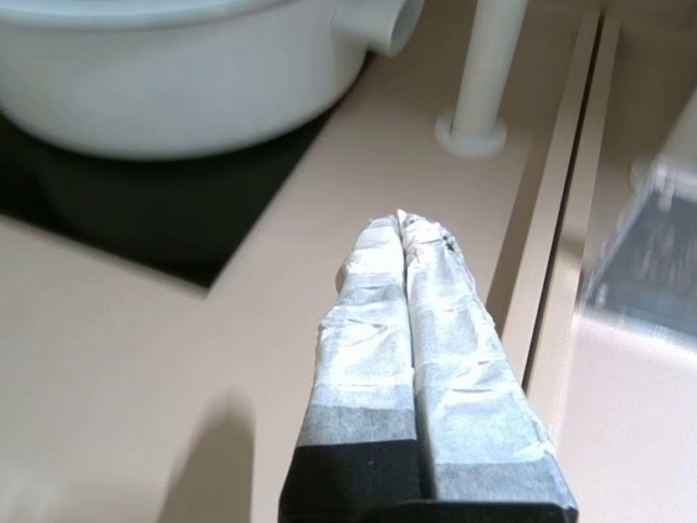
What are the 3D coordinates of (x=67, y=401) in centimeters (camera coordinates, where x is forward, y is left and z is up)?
(29.1, 15.2, -7.5)

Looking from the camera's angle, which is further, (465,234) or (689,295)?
(465,234)

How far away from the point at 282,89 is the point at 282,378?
20.0 centimetres

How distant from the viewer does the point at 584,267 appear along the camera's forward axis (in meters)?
0.339

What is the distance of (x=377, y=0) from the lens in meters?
0.364

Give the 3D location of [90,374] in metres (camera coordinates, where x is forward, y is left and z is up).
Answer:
(0.300, 0.144, -0.063)

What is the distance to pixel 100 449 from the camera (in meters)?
0.275

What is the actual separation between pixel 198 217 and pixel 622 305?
272 millimetres

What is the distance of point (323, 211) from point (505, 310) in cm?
13.9

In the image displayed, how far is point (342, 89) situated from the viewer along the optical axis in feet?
1.407

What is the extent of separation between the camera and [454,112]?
442 mm

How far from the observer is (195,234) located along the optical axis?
1.170ft

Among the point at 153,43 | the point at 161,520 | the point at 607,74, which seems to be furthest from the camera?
the point at 607,74

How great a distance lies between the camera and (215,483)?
26.3 centimetres

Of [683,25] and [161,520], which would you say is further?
[683,25]

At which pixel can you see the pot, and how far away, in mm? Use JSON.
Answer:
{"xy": [154, 81], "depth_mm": 332}

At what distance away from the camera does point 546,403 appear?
0.913ft

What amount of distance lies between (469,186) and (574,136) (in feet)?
0.317
